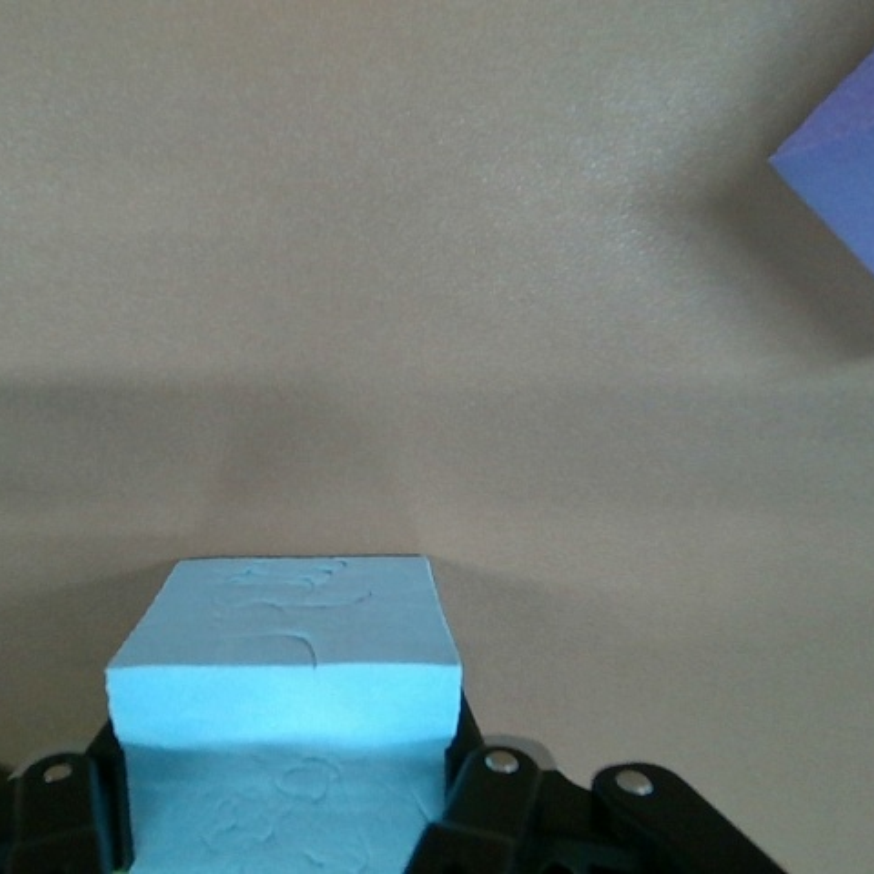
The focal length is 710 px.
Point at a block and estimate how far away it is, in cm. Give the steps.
Pixel: (286, 691)
Opposite edges: (111, 715), (457, 715)
Span in pixels = 457 − 111 = 346 px
Real span ≈ 5.8 cm
Depth = focal length × real span ÷ span in pixels = 710 × 5.8 ÷ 346 = 11.9 cm
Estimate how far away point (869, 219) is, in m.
0.148
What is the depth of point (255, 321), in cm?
16.6
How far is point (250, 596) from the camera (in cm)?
14.7
